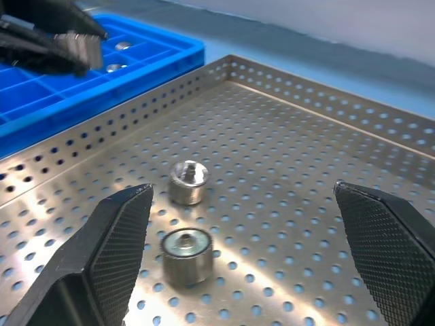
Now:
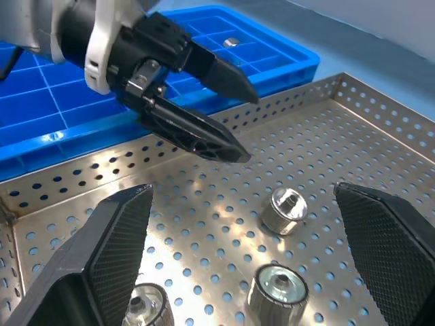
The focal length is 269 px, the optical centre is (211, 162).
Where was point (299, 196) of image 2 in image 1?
[196, 164]
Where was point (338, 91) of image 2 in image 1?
[231, 72]
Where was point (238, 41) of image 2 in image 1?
[130, 44]
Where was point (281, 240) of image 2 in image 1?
[192, 209]
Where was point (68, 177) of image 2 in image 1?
out of view
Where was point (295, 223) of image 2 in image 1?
[198, 190]
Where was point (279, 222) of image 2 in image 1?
[184, 193]
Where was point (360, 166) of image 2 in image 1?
[258, 130]
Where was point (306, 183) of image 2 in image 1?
[211, 156]
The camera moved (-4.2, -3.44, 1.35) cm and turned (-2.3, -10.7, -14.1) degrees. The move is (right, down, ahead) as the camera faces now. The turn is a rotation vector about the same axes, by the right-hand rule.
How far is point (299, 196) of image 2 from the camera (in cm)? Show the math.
Match in image 1: (196, 164)
Lens distortion: small
With the camera's turn undone = (196, 164) rotated by (2.3, 10.7, 14.1) degrees = (247, 156)
Disparity in x = 247 - 299 = -52 px
Pixels from centre = 247 - 211 = 36 px
Depth = (focal length × move right - pixels from centre × move ahead) / disparity = (269 × (-4.2) - 36 × 1.35) / (-52) = (-1129.8 - 48.6) / (-52) = -1178.4 / (-52) = 22.7 cm
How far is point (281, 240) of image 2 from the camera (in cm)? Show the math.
Match in image 1: (192, 209)
Lens distortion: small
With the camera's turn undone = (192, 209) rotated by (2.3, 10.7, 14.1) degrees = (232, 198)
Disparity in x = 232 - 281 = -49 px
Pixels from centre = 232 - 211 = 21 px
Depth = (focal length × move right - pixels from centre × move ahead) / disparity = (269 × (-4.2) - 21 × 1.35) / (-49) = (-1129.8 - 28.35) / (-49) = -1158.15 / (-49) = 23.6 cm
